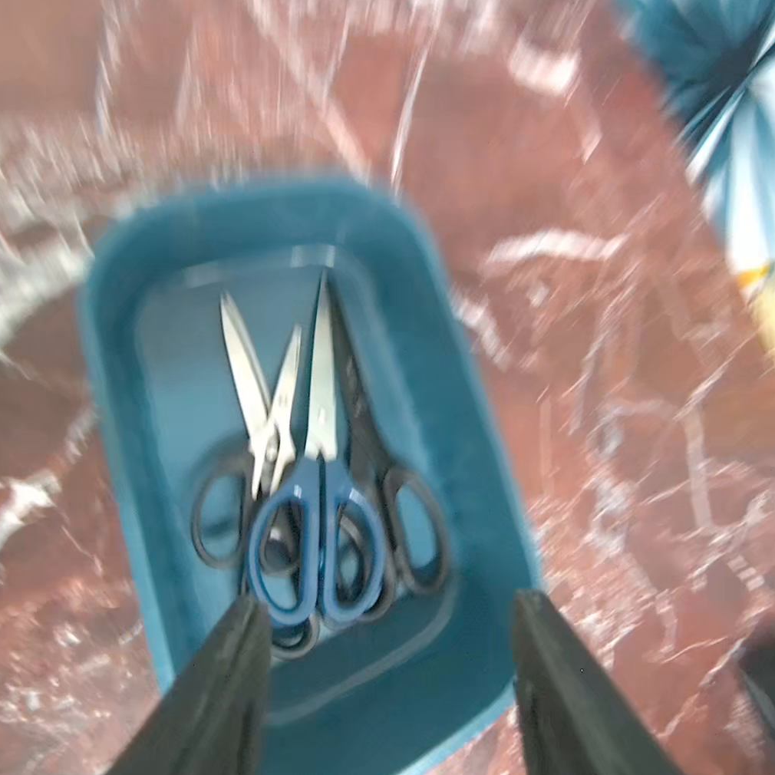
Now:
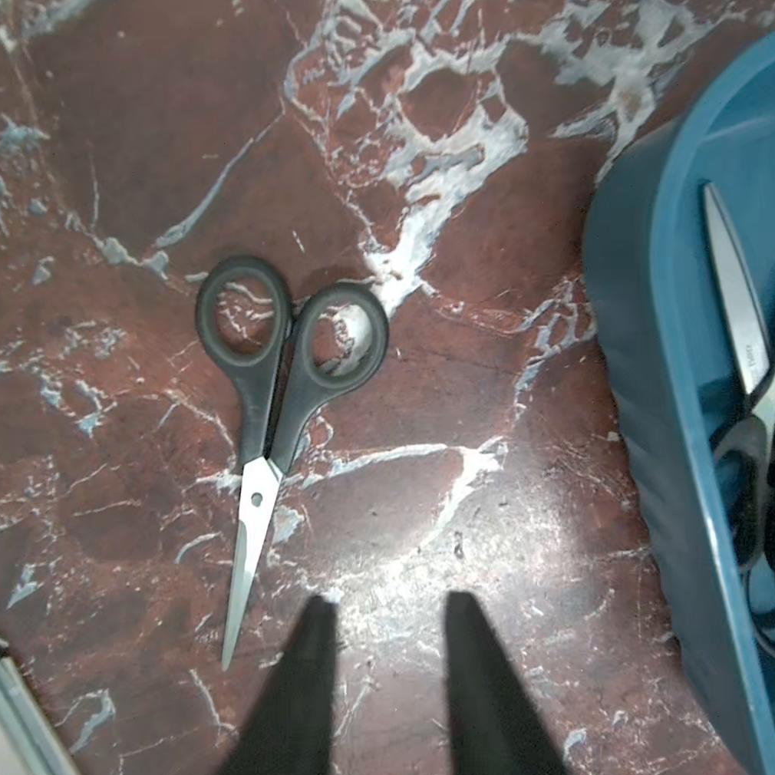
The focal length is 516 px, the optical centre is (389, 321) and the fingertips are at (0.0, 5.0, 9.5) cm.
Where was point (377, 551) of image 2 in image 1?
out of view
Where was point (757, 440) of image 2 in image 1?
[247, 465]
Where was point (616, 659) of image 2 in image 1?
[148, 685]
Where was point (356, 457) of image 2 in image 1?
out of view
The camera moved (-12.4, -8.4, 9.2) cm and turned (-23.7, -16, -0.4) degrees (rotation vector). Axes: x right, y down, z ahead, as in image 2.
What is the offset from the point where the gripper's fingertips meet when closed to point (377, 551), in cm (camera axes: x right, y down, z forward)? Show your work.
Same point in image 1: out of view, so can't triangulate
Depth by eye ≈ 19.1 cm
Right of the camera ≈ -0.5 cm
Down from the camera ≈ 8.0 cm
Offset = (right, down, depth) − fingertips = (-0.5, 8.0, 19.1) − (0.0, 5.0, 9.5) = (-0.5, 3.0, 9.6) cm
Would closing now pinch that exact spot? no
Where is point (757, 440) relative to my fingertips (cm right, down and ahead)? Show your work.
Same point in image 1: (247, 465)
Lens distortion: small
Without the rotation = (247, 465) rotated by (23.7, 16, 0.4) degrees = (398, 245)
Shift in x = 398 − 757 = -359 px
Pixels from centre = 398 − 389 = 9 px
Depth = (focal length × move right − pixels from centre × move ahead) ÷ shift = (516 × (-12.4) − 9 × 9.2) ÷ (-359) = (-6398.4 − 82.8) ÷ (-359) = -6481.2 ÷ (-359) = 18.1 cm
Right of the camera ≈ 12.9 cm
Down from the camera ≈ 3.9 cm
Offset = (right, down, depth) − fingertips = (12.9, 3.9, 18.1) − (0.0, 5.0, 9.5) = (12.9, -1.1, 8.6) cm
Would closing now pinch that exact spot? no
